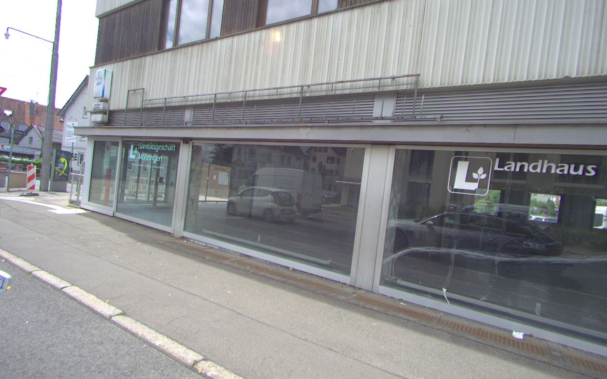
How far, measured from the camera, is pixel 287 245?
7.41 meters

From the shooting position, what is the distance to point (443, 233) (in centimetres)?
989

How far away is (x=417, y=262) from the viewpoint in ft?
23.9

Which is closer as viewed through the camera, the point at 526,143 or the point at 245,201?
the point at 526,143

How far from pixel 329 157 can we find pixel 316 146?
6.06 m

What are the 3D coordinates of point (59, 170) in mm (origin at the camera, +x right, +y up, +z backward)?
(-15865, 1700, -20190)

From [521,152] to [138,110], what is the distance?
9087mm

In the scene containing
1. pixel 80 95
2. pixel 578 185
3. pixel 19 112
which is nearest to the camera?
pixel 578 185

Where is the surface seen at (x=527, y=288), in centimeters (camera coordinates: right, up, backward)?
(432, -169, -606)

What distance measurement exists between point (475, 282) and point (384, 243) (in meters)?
2.46

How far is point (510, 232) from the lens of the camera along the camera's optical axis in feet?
42.2

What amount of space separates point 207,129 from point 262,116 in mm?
1319

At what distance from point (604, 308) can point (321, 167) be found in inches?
329

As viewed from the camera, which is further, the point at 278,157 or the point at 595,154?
the point at 278,157

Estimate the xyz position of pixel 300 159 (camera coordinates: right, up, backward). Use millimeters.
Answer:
(-159, 1421, -11919)

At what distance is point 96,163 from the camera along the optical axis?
997 cm

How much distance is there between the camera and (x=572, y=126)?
3.46 meters

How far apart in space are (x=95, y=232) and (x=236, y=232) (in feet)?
10.7

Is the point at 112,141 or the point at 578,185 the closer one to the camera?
the point at 112,141

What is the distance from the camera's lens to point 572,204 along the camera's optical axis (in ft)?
39.2

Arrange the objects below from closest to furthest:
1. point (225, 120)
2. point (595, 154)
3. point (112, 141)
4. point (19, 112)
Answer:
point (595, 154) < point (225, 120) < point (112, 141) < point (19, 112)

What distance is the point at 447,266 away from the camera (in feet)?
23.7

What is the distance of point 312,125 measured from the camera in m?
5.24
